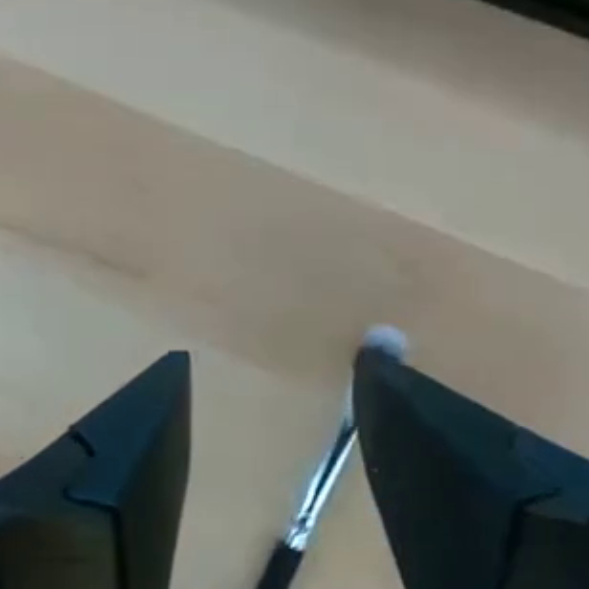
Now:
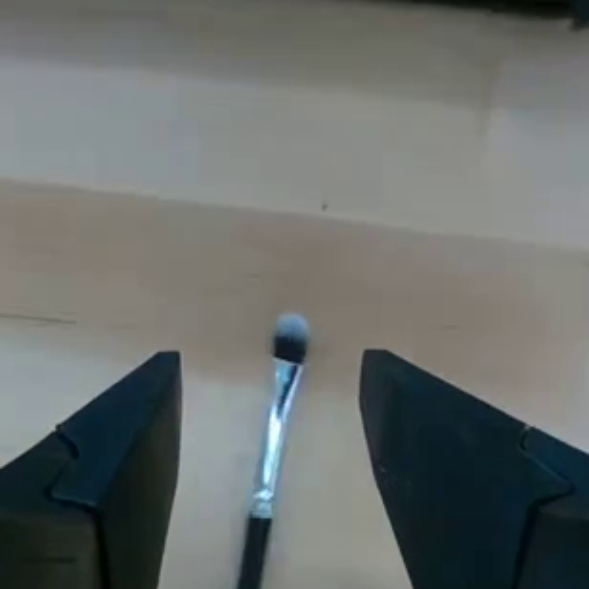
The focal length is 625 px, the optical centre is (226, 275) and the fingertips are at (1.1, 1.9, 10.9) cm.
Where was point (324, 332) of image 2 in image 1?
[420, 354]
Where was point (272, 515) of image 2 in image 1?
[305, 551]
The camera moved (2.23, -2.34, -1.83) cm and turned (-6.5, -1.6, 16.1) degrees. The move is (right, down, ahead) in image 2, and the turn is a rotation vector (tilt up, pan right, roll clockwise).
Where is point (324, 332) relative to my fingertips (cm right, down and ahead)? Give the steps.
In image 1: (420, 354)
Lens distortion: small
Without the rotation = (420, 354) rotated by (6.5, 1.6, -16.1) degrees = (443, 224)
Shift in x = 443 − 324 = 119 px
Pixels from centre = 443 − 226 = 217 px
Depth = (focal length × move right − pixels from centre × move ahead) / shift = (625 × 2.23 − 217 × (-1.83)) / 119 = (1393.75 − (-397.11)) / 119 = 1790.86 / 119 = 15.0 cm
Right of the camera = (x − centre x) × depth / focal length = (324 − 226) × 15.0 / 625 = 2.4 cm
Down from the camera = (y − centre y) × depth / focal length = (332 − 275) × 15.0 / 625 = 1.4 cm
From the fingertips = (right, down, depth) − fingertips = (2.4, 1.4, 15.0) − (1.1, 1.9, 10.9) = (1.3, -0.5, 4.1) cm
Would closing now pinch that exact spot? no
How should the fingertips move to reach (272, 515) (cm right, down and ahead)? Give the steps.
In image 1: (305, 551)
Lens distortion: small
Without the rotation = (305, 551) rotated by (6.5, 1.6, -16.1) degrees = (381, 439)
Shift in x = 381 − 272 = 109 px
Pixels from centre = 381 − 226 = 155 px
Depth = (focal length × move right − pixels from centre × move ahead) / shift = (625 × 2.23 − 155 × (-1.83)) / 109 = (1393.75 − (-283.65)) / 109 = 1677.4 / 109 = 15.4 cm
Right of the camera = (x − centre x) × depth / focal length = (272 − 226) × 15.4 / 625 = 1.1 cm
Down from the camera = (y − centre y) × depth / focal length = (515 − 275) × 15.4 / 625 = 5.9 cm
From the fingertips = (right, down, depth) − fingertips = (1.1, 5.9, 15.4) − (1.1, 1.9, 10.9) = (0.0, 4.0, 4.5) cm
Would closing now pinch that exact spot? no
